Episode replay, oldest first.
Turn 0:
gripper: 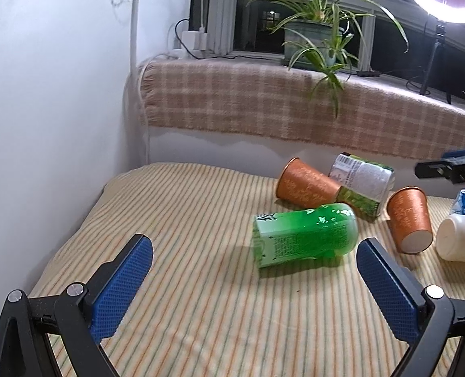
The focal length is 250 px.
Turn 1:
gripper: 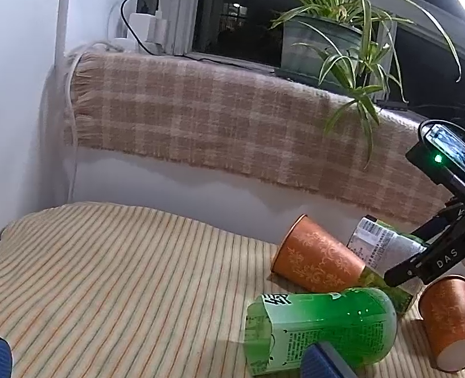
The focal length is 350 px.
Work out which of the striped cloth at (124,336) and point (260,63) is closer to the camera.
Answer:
striped cloth at (124,336)
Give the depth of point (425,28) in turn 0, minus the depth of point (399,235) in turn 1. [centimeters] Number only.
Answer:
41.6
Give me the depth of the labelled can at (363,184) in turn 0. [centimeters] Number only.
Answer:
33.0
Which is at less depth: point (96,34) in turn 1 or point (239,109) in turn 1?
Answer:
point (239,109) in turn 1
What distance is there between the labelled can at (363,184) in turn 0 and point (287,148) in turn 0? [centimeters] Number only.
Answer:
18.5
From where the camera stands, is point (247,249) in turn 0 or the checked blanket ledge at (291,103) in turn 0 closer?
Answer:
point (247,249) in turn 0
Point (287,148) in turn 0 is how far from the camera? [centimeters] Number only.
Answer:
47.5
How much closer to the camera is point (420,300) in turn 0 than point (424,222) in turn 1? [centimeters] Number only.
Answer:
41.1
